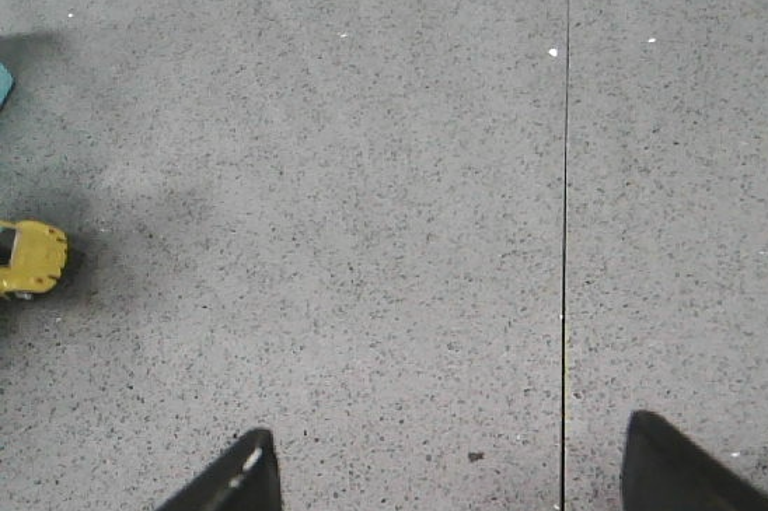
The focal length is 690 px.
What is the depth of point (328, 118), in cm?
44.9
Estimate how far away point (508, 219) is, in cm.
38.1
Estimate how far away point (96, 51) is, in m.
0.537
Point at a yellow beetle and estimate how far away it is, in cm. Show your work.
Position in the image: (32, 247)
Edges: (34, 221), (34, 293)
Size in pixels = 293 − 221 = 72 px
True size ≈ 4.3 cm
Depth = focal length × true size / size in pixels = 690 × 4.3 / 72 = 41.2 cm
